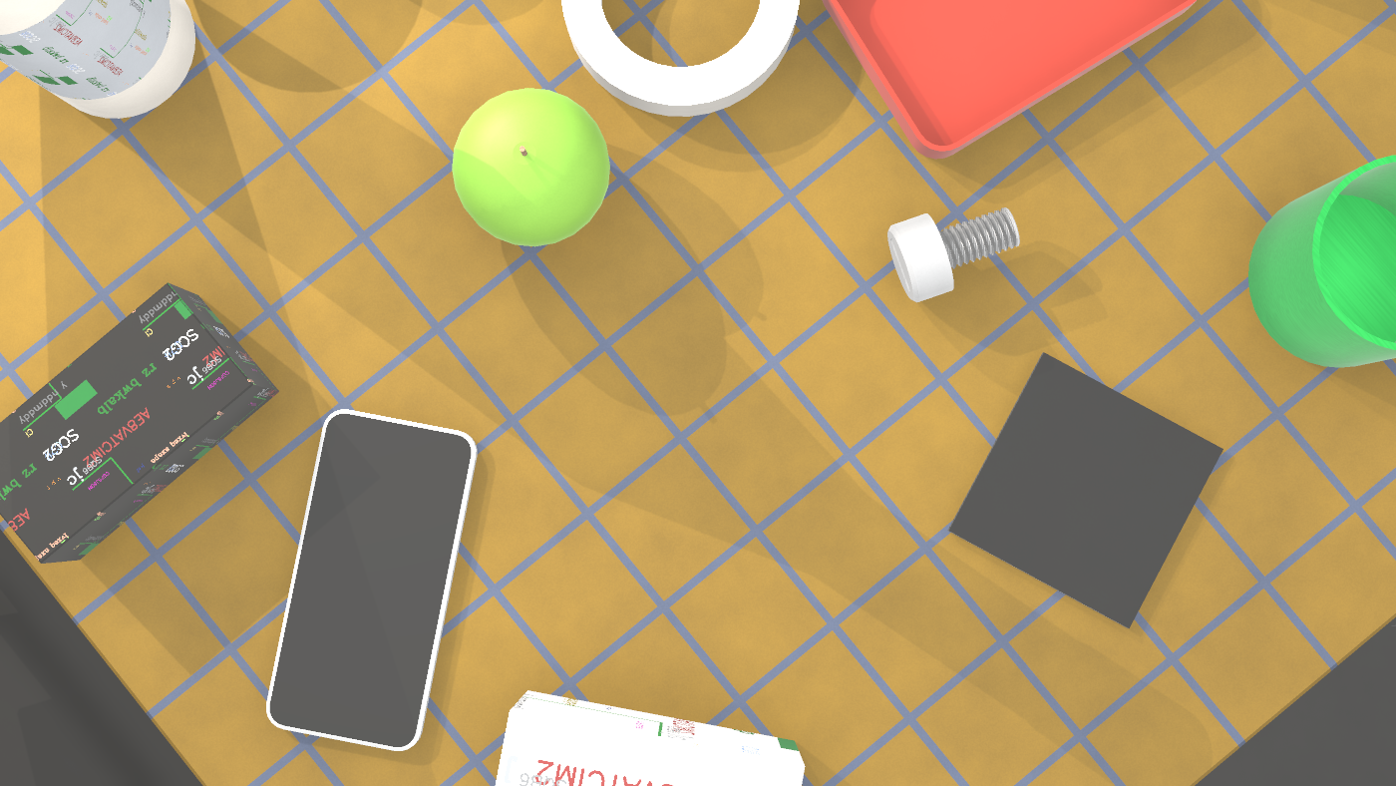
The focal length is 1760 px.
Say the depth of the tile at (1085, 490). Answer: About 0.829 m
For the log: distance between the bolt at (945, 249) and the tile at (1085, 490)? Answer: About 0.134 m
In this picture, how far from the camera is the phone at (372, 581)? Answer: About 0.822 m
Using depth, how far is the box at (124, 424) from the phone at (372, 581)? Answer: About 0.133 m
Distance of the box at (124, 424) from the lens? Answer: About 0.784 m
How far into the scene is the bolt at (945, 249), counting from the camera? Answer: About 0.801 m
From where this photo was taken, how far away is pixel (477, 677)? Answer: About 0.827 m
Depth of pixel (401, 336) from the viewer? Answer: About 0.837 m
